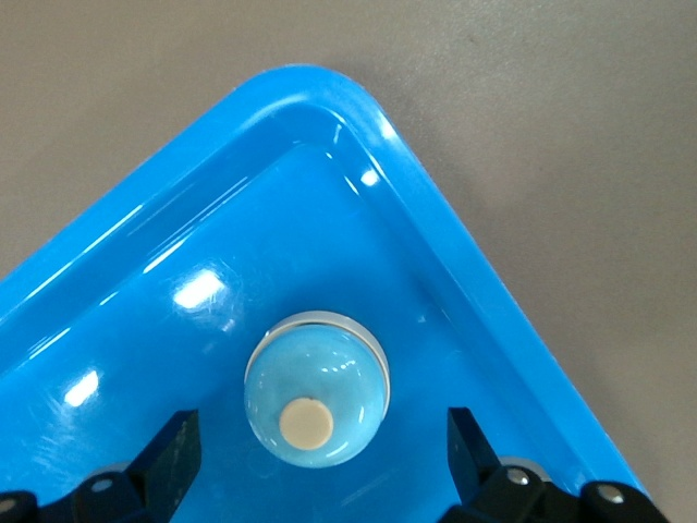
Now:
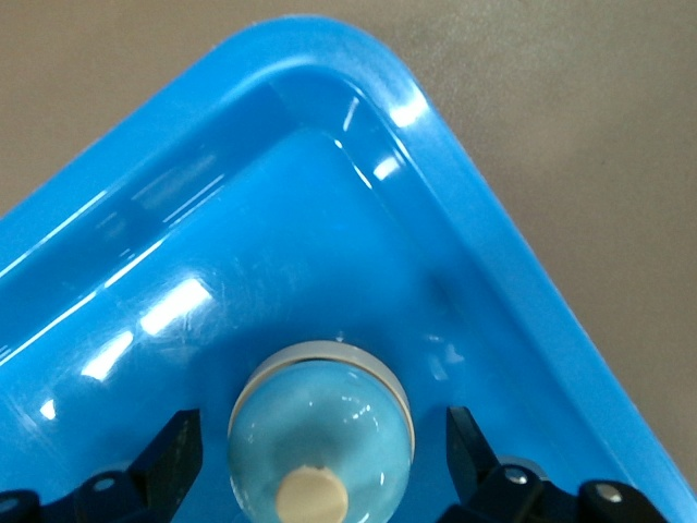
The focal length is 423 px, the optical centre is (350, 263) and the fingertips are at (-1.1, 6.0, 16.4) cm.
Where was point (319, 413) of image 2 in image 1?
[314, 362]
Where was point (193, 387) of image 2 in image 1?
[218, 347]
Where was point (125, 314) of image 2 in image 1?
[165, 289]
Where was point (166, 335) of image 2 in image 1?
[196, 306]
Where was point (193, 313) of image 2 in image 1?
[217, 290]
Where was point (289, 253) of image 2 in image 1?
[292, 242]
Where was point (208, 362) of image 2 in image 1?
[229, 327]
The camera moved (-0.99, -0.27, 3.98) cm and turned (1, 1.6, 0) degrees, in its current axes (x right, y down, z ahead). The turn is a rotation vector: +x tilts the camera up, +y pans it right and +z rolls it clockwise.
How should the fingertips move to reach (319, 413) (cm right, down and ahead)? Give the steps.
Same point in image 1: (314, 362)
Lens distortion: small
Without the rotation = (314, 362) rotated by (-1, -1.6, 0) degrees = (302, 370)
Parallax in y = 370 - 413 = -43 px
Pixels from centre = 370 - 263 = 107 px
Depth = (focal length · move down - pixels from centre · move ahead) / parallax = (423 · (-0.27) - 107 · 3.98) / (-43) = (-114.21 - 425.86) / (-43) = -540.07 / (-43) = 12.6 cm
Right of the camera = (x - centre x) · depth / focal length = (319 - 350) · 12.6 / 423 = -0.9 cm
Down from the camera = (y - centre y) · depth / focal length = (413 - 263) · 12.6 / 423 = 4.5 cm
Offset = (right, down, depth) - fingertips = (-0.9, 4.5, 12.6) - (-1.1, 6.0, 16.4) = (0.2, -1.5, -3.8) cm
Would the fingertips close on that exact spot? no
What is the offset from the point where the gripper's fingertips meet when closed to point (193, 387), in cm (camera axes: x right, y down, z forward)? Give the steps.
Same point in image 1: (218, 347)
Lens distortion: small
Without the rotation = (218, 347) rotated by (-1, -1.6, 0) degrees = (204, 356)
Parallax in y = 356 - 387 = -31 px
Pixels from centre = 356 - 263 = 93 px
Depth = (focal length · move down - pixels from centre · move ahead) / parallax = (423 · (-0.27) - 93 · 3.98) / (-31) = (-114.21 - 370.14) / (-31) = -484.35 / (-31) = 15.6 cm
Right of the camera = (x - centre x) · depth / focal length = (193 - 350) · 15.6 / 423 = -5.8 cm
Down from the camera = (y - centre y) · depth / focal length = (387 - 263) · 15.6 / 423 = 4.6 cm
Offset = (right, down, depth) - fingertips = (-5.8, 4.6, 15.6) - (-1.1, 6.0, 16.4) = (-4.7, -1.4, -0.8) cm
Would the fingertips close on that exact spot? maybe
